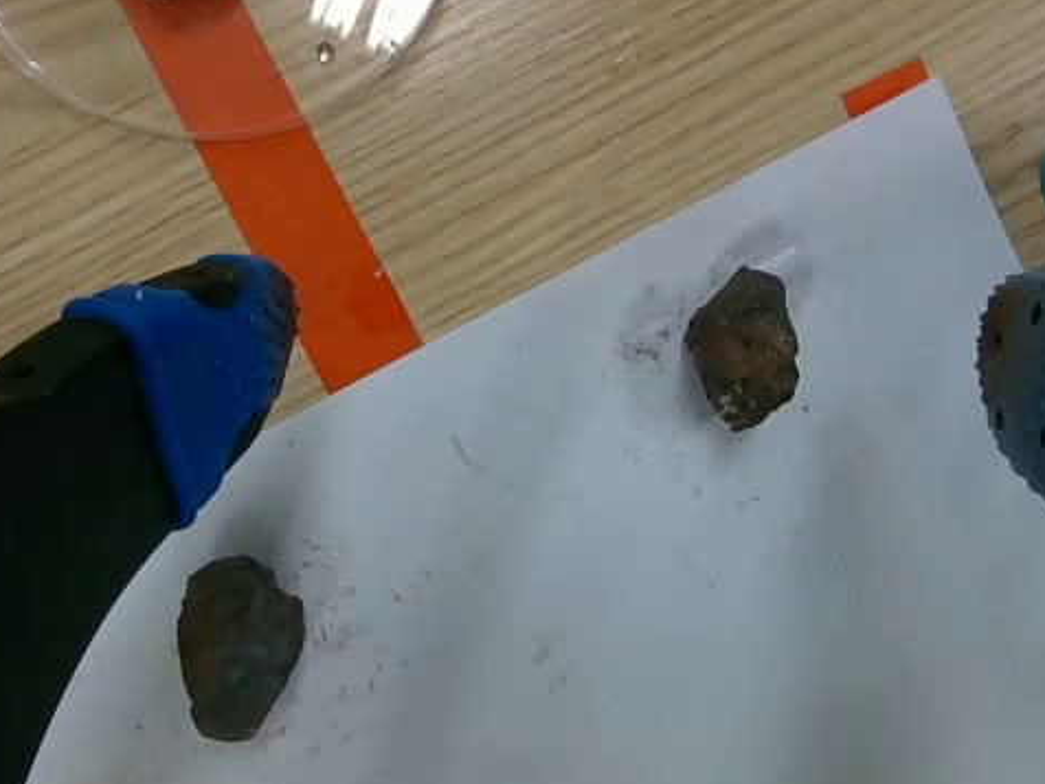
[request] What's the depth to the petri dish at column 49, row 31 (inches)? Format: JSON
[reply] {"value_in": 6}
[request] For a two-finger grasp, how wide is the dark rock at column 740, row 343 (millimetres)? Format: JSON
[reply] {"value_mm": 19}
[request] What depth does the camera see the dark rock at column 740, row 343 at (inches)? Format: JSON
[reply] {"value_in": 6}
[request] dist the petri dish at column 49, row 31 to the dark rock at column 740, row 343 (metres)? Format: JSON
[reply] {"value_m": 0.14}
